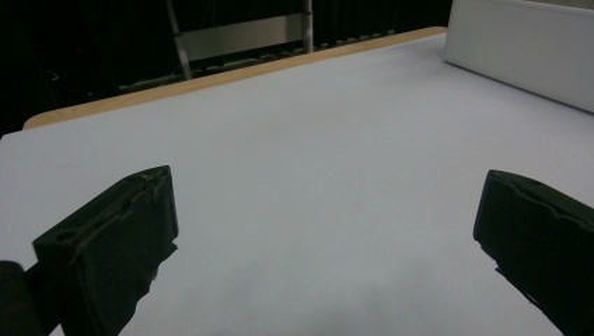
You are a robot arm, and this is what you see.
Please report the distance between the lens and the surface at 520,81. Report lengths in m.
It's 0.369 meters away.

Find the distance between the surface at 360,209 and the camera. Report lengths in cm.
The depth is 23.0 centimeters.

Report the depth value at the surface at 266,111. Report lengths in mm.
I'd estimate 359 millimeters.

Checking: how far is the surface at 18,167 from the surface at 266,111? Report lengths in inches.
That's roughly 9.8 inches.

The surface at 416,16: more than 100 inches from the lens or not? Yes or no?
No.

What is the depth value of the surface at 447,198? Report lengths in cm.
It's about 23.6 centimeters away.

